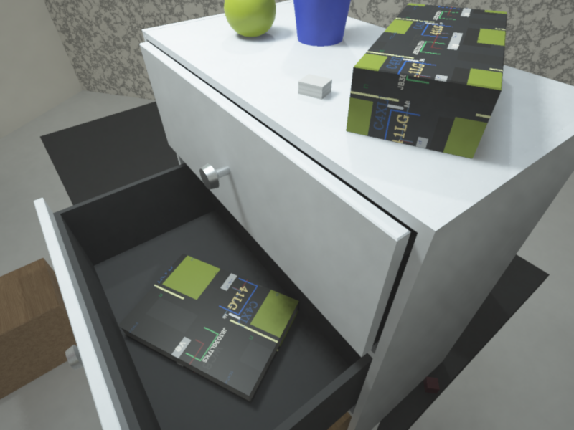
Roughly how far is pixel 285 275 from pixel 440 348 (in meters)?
0.251

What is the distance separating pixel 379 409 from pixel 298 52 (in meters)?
0.472

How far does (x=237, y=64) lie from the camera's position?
14.23 inches

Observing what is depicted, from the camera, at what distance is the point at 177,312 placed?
0.489 meters

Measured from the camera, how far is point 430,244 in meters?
0.192

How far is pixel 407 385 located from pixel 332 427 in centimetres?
14.6

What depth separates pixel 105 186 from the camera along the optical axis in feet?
3.356

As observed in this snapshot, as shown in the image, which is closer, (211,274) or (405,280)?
(405,280)

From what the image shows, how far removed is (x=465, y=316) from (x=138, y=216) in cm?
52.1

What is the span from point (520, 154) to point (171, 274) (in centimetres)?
47.3

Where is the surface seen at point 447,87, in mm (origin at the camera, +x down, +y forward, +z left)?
(-78, 211, -97)

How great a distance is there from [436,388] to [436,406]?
1.056 meters

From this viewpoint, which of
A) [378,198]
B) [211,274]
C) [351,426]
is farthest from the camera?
[211,274]

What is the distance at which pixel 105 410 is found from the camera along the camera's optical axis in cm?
28.5

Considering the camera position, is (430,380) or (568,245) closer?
(430,380)

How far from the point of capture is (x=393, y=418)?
0.570m

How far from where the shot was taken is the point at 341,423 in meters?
0.447

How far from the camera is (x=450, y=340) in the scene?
522 millimetres

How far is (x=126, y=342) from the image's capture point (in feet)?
1.593

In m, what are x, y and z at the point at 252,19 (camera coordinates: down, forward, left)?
(-0.222, 0.392, 0.039)

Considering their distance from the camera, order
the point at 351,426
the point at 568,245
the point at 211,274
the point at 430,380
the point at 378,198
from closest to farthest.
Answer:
1. the point at 378,198
2. the point at 351,426
3. the point at 211,274
4. the point at 430,380
5. the point at 568,245

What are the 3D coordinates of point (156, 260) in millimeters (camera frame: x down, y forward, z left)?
(78, 592, 224)
